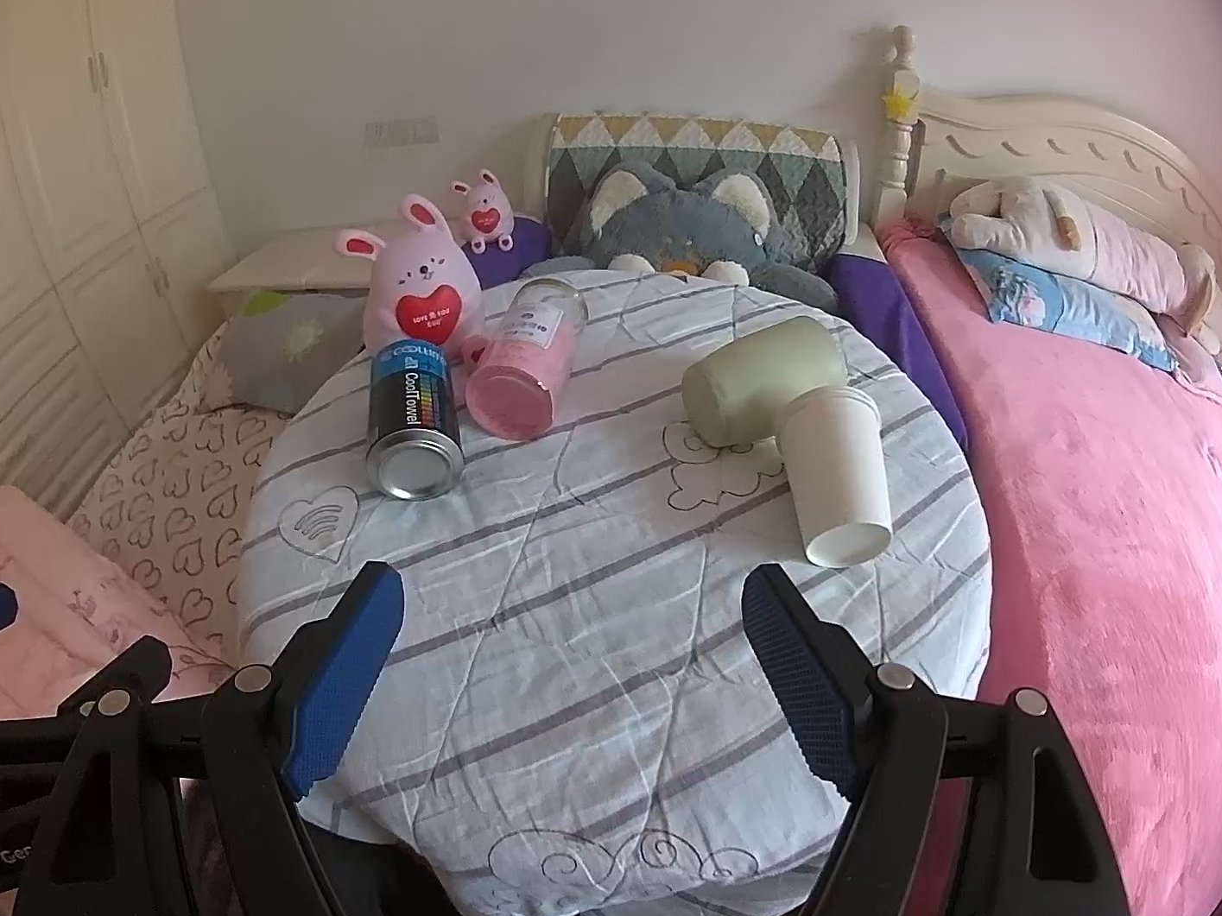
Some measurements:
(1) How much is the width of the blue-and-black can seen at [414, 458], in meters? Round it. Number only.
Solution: 0.06
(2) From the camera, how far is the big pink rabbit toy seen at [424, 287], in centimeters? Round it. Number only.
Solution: 42
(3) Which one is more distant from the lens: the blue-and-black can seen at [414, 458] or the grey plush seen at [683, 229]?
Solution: grey plush
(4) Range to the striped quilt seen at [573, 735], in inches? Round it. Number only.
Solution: 9
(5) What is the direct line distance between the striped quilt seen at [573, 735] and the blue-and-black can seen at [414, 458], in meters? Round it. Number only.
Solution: 0.19
